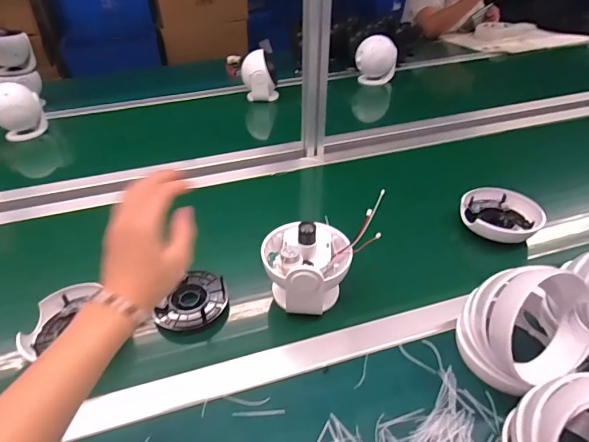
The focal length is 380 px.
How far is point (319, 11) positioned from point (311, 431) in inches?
26.39

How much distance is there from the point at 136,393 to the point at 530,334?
0.487 m

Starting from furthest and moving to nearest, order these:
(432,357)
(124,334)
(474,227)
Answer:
(474,227)
(432,357)
(124,334)

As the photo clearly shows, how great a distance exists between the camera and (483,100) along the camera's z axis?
1871 mm

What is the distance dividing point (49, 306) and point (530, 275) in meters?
0.563

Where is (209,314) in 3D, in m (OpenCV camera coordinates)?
(-0.112, 0.122, 0.492)

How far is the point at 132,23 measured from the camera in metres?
2.274

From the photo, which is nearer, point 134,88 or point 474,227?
point 474,227

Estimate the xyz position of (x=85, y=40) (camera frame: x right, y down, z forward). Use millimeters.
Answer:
(-1197, -1029, 2111)

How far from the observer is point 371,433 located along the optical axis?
0.395 metres

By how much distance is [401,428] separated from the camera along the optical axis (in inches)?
15.79

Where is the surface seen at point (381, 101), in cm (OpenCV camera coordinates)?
(28.9, -40.4, 131.8)

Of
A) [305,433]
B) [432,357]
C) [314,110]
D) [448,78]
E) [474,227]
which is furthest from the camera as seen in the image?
[448,78]

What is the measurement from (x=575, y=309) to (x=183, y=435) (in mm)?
438

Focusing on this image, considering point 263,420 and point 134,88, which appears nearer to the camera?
point 263,420

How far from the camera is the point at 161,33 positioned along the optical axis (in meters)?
2.441

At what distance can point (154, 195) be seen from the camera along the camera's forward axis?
0.315 meters

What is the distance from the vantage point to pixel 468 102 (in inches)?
75.82

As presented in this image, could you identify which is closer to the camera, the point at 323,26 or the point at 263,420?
the point at 263,420

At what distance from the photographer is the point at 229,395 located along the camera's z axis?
0.420 metres

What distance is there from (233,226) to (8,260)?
2.169 ft

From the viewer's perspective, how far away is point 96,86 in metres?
2.151

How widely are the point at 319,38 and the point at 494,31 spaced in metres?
1.304
